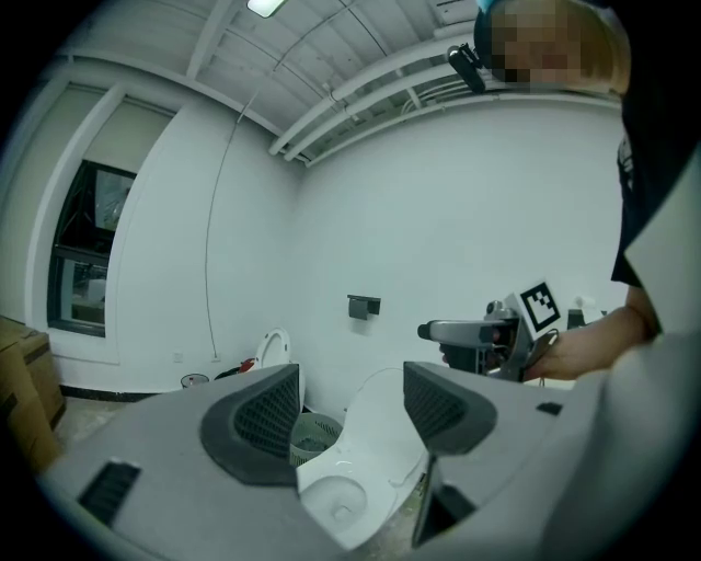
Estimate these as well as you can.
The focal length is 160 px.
How much distance separates the camera from the spot at pixel <255, 286>, in centimeters?

Approximately 148 centimeters.

What distance separates the spot at pixel <279, 153> from the camera, in centimeters?

Roughly 156 centimeters.

State how much farther from the camera the spot at pixel <367, 262> is than the spot at pixel <494, 263>. [centimeters]

The spot at pixel <367, 262> is 44 centimeters farther back.

Of the spot at pixel <371, 164> and the spot at pixel <342, 158>, which sits deeper in the scene?

I think the spot at pixel <342, 158>.

What depth would a depth sensor at the camera report for the spot at pixel <200, 275>, in centimeters?

Somewhere near 109 centimeters.

Distance, the spot at pixel <342, 158> to the spot at pixel <371, 164>, in centimeters?

Around 45 centimeters, point to point.

